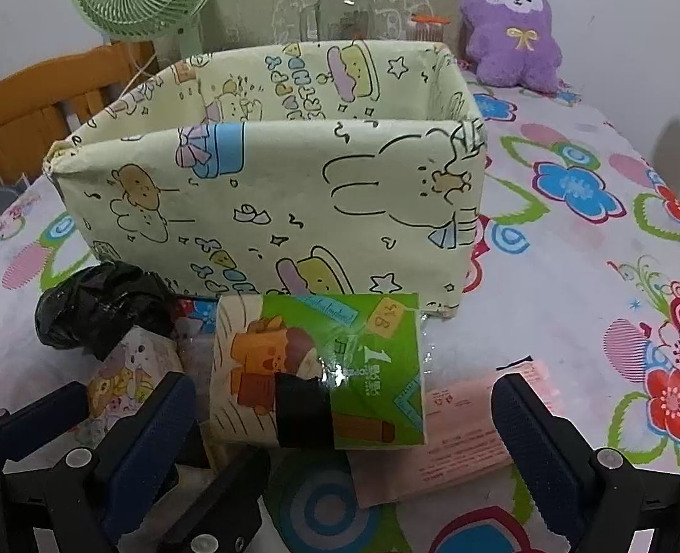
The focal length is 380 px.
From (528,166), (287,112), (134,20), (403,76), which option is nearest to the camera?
(403,76)

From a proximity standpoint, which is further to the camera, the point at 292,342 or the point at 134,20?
the point at 134,20

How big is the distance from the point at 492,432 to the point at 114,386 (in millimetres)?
149

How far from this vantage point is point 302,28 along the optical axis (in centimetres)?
54.0

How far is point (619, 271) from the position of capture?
0.190 m

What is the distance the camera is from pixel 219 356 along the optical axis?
123mm

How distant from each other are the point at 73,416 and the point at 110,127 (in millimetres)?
153

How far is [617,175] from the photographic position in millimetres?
269

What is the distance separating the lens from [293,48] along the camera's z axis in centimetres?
22.8

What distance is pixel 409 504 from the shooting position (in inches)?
4.78

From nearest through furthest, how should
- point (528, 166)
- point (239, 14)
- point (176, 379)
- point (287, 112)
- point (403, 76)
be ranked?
point (176, 379) < point (403, 76) < point (287, 112) < point (528, 166) < point (239, 14)

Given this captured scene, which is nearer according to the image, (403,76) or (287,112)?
(403,76)

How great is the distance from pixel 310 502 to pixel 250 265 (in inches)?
4.01

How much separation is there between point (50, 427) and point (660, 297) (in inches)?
12.79

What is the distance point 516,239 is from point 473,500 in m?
0.155

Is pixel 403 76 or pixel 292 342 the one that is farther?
pixel 403 76

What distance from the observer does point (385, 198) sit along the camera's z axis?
13.3 centimetres

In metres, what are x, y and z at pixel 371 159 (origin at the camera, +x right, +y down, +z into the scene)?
(0.010, -0.038, 0.122)

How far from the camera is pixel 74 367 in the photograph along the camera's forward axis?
17.2 centimetres

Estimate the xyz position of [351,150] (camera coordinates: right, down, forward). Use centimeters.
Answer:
(0.4, -4.1, 12.0)

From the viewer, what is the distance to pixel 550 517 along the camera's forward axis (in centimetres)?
6.7

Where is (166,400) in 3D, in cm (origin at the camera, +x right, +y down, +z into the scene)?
(-4.7, 3.3, 9.3)
